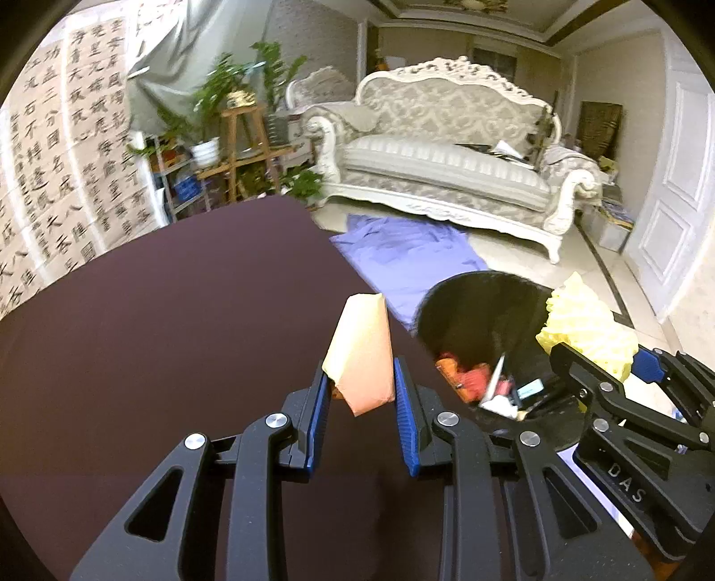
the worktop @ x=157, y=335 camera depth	0.183 metres
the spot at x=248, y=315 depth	0.206 metres
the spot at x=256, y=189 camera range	1.387 metres
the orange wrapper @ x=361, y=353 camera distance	0.108 metres
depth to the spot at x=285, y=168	2.272 metres
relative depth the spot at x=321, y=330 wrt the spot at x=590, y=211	-1.566 metres
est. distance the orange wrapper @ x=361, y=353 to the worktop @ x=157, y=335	0.189 metres
